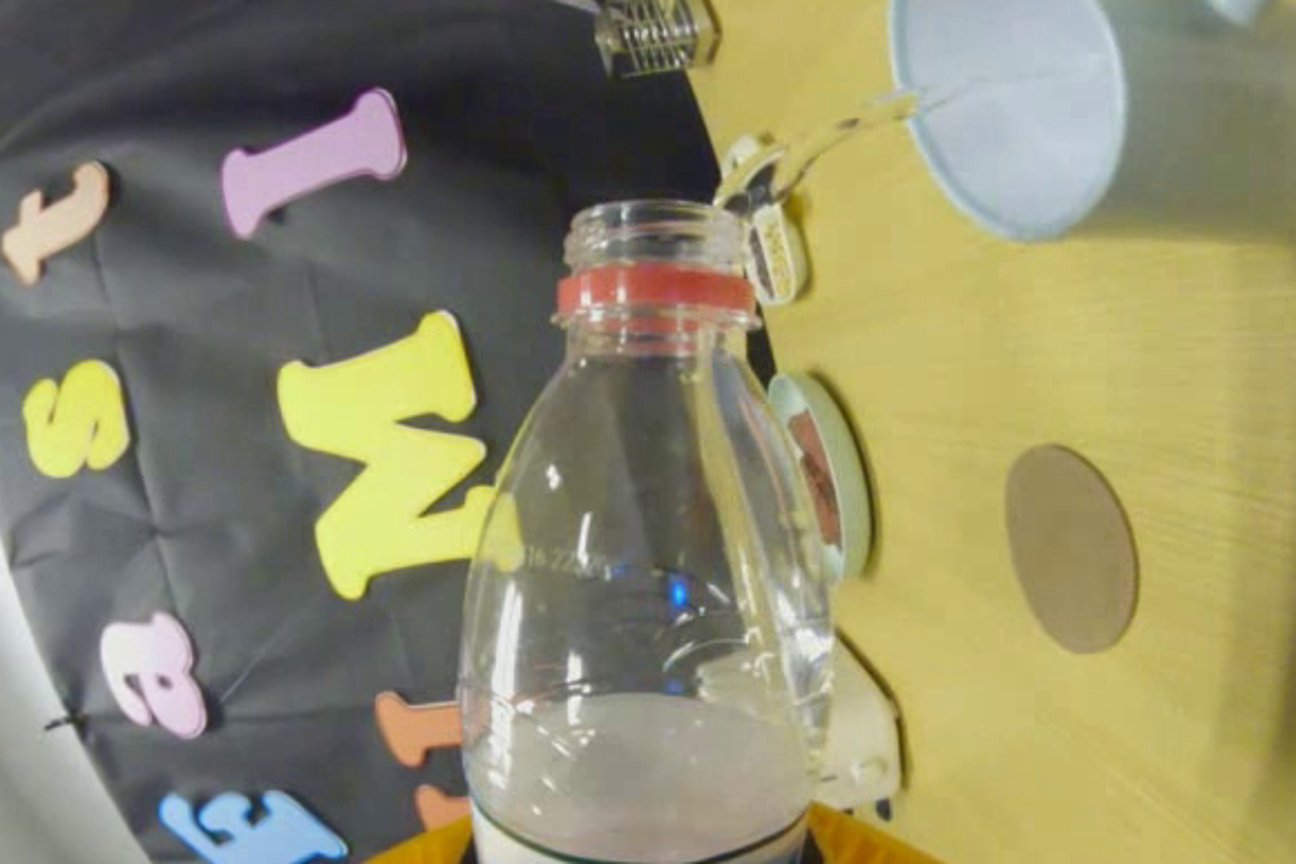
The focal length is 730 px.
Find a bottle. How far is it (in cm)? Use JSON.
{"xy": [651, 612], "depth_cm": 9.2}
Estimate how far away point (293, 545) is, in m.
0.962
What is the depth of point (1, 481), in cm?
106.1
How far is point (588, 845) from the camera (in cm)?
9.1
